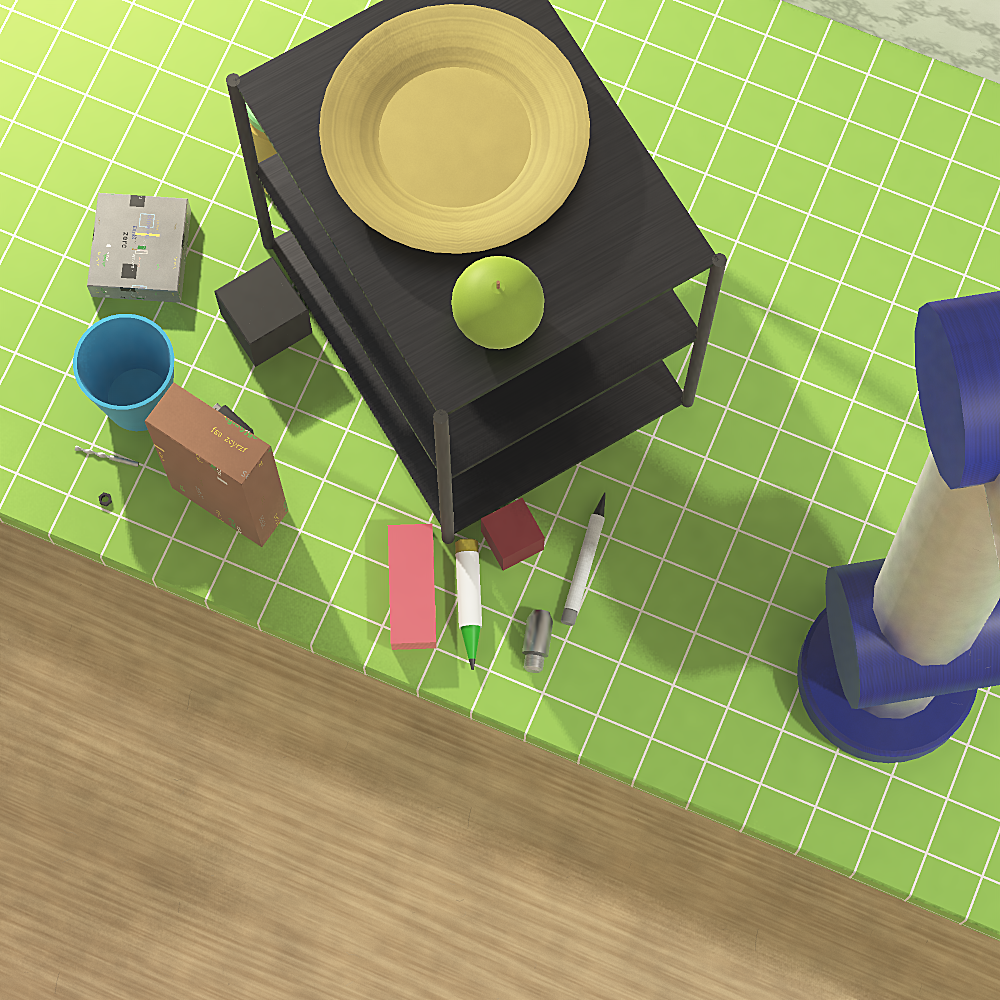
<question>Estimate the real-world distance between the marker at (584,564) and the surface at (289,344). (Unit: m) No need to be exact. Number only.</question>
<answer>0.3</answer>
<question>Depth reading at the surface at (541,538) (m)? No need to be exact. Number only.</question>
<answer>2.1</answer>
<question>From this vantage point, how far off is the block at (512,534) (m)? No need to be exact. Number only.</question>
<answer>2.1</answer>
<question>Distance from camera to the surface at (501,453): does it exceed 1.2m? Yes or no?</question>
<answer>yes</answer>
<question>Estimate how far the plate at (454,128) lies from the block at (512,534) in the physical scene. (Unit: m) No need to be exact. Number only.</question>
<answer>0.4</answer>
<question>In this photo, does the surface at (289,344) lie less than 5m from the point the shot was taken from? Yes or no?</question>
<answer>yes</answer>
